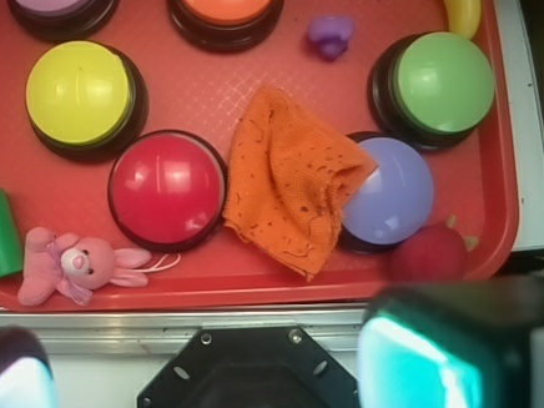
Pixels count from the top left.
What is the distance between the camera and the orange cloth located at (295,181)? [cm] 27.0
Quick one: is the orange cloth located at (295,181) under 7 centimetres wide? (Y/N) N
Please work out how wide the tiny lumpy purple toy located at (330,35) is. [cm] 3.0
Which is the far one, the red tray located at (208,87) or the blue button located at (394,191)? red tray
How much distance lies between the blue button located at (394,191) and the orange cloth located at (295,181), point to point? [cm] 6.7
